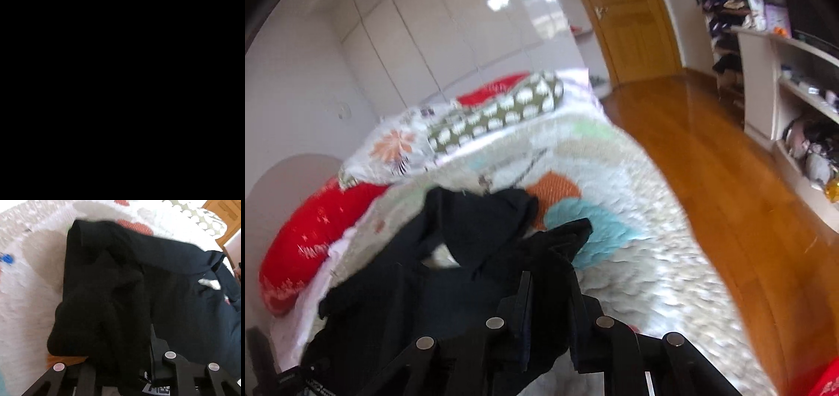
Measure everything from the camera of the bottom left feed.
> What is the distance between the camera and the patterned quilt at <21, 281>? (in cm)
Maybe 14.0 centimeters.
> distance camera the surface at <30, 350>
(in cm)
Roughly 11.1 centimeters.
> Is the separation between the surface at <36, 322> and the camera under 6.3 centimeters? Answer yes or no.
no
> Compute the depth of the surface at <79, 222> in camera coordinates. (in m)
Estimated at 0.173 meters.
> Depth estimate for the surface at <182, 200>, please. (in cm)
About 47.6 centimeters.
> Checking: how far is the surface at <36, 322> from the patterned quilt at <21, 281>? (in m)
approx 0.056 meters
